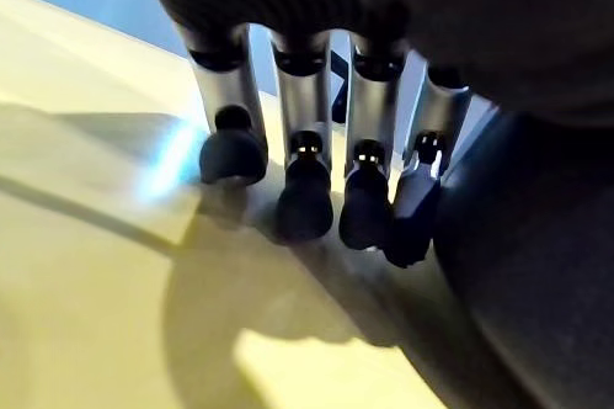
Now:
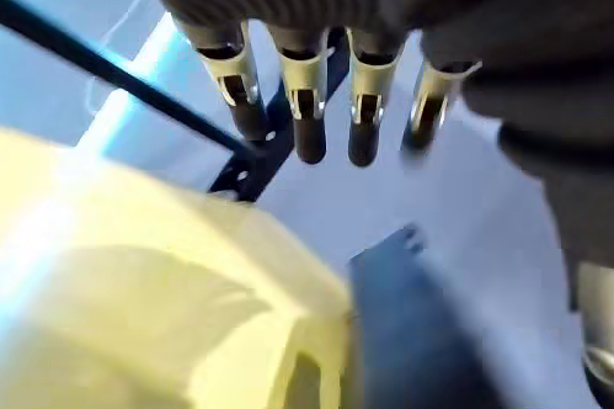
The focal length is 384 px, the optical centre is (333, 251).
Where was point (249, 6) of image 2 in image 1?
on the gripper
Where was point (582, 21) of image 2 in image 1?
on the gripper
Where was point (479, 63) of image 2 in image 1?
on the gripper
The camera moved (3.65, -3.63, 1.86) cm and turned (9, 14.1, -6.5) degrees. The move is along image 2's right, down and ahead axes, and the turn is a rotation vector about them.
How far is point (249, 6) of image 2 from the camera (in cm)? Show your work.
In image 1: it moves with the camera, so can't triangulate
Depth by eye ≈ 5.3 cm
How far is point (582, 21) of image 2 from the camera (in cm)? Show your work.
In image 1: it moves with the camera, so can't triangulate
Depth by eye ≈ 3.8 cm
